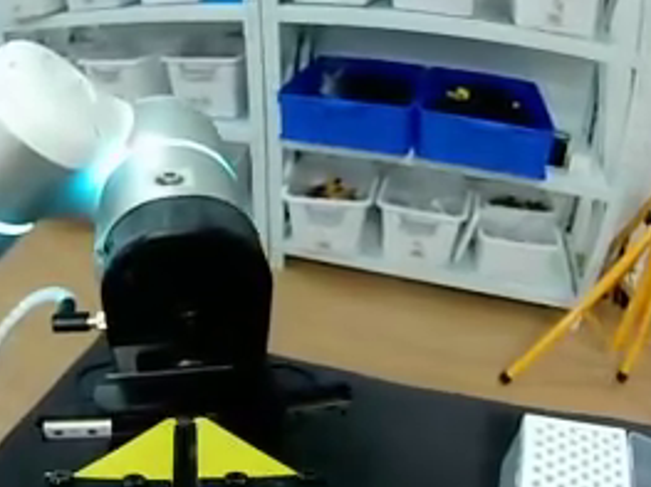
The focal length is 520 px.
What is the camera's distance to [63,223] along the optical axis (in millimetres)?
2161

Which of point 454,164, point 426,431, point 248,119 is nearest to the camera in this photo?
point 426,431

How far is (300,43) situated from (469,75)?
2.140 feet

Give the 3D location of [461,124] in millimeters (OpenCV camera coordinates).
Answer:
(399, -328, 1435)

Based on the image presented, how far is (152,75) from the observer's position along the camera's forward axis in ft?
5.745

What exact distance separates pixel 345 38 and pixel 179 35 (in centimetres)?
69.4

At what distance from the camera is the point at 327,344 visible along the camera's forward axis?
5.435 ft

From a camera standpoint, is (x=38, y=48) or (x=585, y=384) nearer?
(x=38, y=48)

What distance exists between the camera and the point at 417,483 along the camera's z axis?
41.6cm

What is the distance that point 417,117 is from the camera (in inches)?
59.19

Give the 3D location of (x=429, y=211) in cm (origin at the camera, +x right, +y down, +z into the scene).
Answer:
(36.1, -10.8, 177.8)

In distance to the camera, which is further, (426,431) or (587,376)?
(587,376)

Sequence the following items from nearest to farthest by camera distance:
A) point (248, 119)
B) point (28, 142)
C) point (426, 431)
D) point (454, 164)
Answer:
point (28, 142) → point (426, 431) → point (454, 164) → point (248, 119)

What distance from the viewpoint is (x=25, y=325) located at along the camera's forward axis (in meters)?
1.595

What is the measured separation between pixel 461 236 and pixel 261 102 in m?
0.803

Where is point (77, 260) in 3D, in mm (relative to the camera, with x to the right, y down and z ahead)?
(-985, 72, 1929)

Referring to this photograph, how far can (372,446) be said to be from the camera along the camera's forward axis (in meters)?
0.449

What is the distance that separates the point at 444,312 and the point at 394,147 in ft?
2.010

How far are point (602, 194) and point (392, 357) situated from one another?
0.857 meters

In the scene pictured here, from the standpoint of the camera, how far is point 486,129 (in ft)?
4.669

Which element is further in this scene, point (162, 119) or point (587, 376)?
point (587, 376)

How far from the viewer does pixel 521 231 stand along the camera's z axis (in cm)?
182.7

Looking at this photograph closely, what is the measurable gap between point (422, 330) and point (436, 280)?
7.31 inches
